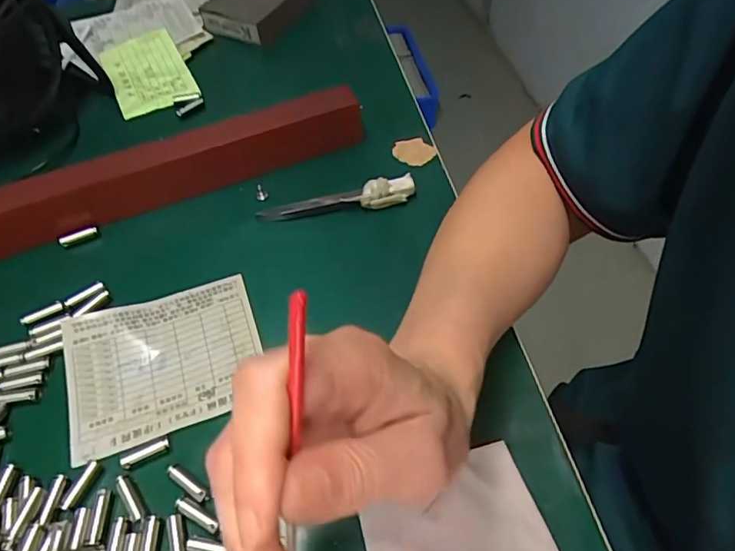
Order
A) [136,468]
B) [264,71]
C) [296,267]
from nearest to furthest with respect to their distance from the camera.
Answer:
[136,468]
[296,267]
[264,71]

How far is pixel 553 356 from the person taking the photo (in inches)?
19.24

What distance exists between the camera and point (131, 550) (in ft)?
0.82

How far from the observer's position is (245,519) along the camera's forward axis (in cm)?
12.9

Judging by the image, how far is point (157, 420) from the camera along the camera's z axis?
0.950ft

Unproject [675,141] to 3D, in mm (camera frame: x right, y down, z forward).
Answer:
(135, -59, 237)

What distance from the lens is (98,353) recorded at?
0.31 m

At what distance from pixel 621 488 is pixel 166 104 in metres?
0.45

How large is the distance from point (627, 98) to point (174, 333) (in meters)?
0.27

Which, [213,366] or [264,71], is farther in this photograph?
[264,71]

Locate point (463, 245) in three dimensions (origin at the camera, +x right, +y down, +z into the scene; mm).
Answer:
(52, -16, 293)

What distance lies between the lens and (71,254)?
14.36 inches

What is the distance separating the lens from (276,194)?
391mm

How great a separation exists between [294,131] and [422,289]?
0.564 feet

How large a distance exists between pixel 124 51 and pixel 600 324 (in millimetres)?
493

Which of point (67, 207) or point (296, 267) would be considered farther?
point (296, 267)

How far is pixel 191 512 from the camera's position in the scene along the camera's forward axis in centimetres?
25.8

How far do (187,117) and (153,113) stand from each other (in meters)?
0.03

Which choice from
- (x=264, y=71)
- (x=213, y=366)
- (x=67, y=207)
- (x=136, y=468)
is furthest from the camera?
(x=264, y=71)

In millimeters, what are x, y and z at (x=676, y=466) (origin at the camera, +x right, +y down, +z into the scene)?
(147, 91, 260)

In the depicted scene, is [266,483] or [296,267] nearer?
[266,483]

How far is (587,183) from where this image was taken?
27.5 centimetres

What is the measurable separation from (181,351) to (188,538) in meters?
0.10
